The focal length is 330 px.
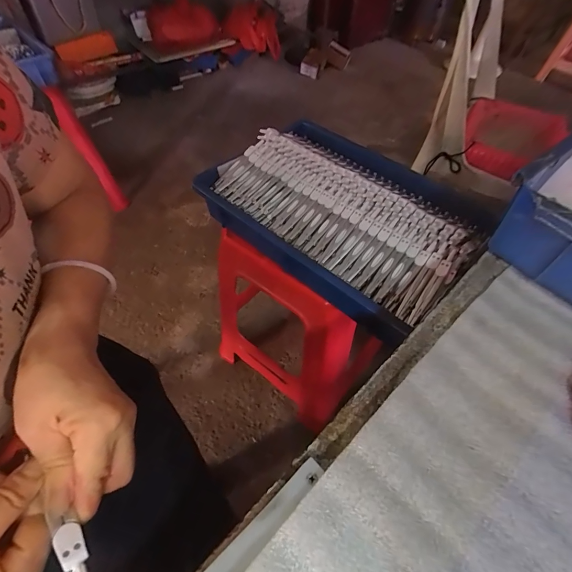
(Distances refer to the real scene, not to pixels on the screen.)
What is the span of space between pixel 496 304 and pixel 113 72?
7.587ft

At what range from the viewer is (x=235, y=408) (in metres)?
0.88

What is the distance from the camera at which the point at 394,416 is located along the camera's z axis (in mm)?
221

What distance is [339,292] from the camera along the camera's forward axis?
0.43 metres

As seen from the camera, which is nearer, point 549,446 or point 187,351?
point 549,446

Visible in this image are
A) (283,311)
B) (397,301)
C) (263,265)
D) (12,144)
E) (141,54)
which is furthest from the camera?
(141,54)

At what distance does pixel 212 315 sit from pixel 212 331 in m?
0.06

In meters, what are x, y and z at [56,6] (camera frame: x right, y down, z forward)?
(-1.007, -1.225, 1.457)

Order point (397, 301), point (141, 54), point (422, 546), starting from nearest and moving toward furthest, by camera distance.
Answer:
point (422, 546) < point (397, 301) < point (141, 54)

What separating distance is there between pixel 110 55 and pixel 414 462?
239.0cm

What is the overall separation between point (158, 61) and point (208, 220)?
1.22m

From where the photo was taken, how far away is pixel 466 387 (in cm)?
24.4

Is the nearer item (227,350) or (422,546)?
(422,546)

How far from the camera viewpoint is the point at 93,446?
0.700ft

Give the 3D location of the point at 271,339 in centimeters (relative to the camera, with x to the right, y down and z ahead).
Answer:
(-4.6, 16.4, 102.7)

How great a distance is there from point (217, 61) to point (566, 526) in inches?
101.47

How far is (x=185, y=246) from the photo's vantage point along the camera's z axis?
4.105 ft

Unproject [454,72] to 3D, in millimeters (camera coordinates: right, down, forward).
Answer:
(374, -474, 736)

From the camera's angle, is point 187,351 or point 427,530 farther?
point 187,351

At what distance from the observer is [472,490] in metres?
0.20

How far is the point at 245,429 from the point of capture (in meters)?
0.85

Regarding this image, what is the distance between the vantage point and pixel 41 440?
0.21m

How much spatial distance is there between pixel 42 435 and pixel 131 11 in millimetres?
2284
